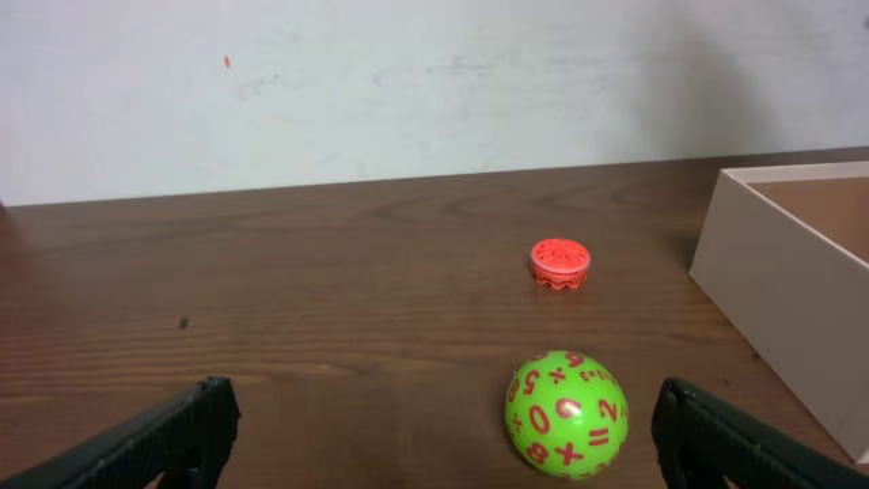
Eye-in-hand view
(1) Is the green ball closer to the image's left edge than to its right edge?
Solution: No
(2) If the green ball must leave the photo by the nearest side, which way does it travel, right or left?
Solution: Right
(3) If a perception system reported the orange disc's side relative to the gripper in the camera view with left and right swapped by a bug, which side would it report, left or right?
Solution: Left
(4) Suppose a cable pulls the green ball and the orange disc toward the lens at the same speed. Does the orange disc arrive first?
Solution: No
(5) Suppose you skip the orange disc except when it is nearer the camera than the green ball. Do you skip the orange disc?
Solution: Yes
